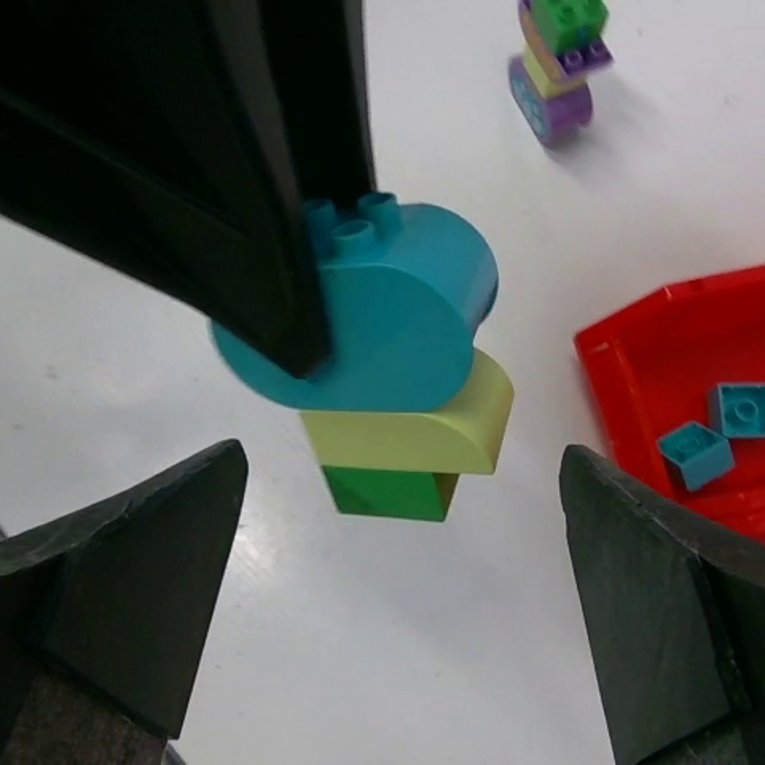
### If the green lego near (571, 32) and the teal lego near (407, 270) swapped places, would the green lego near (571, 32) end up farther from the camera than it is now?
No.

### First claim: the green lego near (571, 32) is not nearer the camera than the teal lego near (407, 270). Second claim: the teal lego near (407, 270) is not nearer the camera than the green lego near (571, 32). Which is accurate, the first claim or the second claim?
The first claim.

### To set a cup down right next to the green lego near (571, 32), which side of the image should it go on, left or right?
Right.

### If a robot told to pick up whichever of the teal lego near (407, 270) or the green lego near (571, 32) is on the right grabbed the wrong one, which did it grab?
The teal lego.

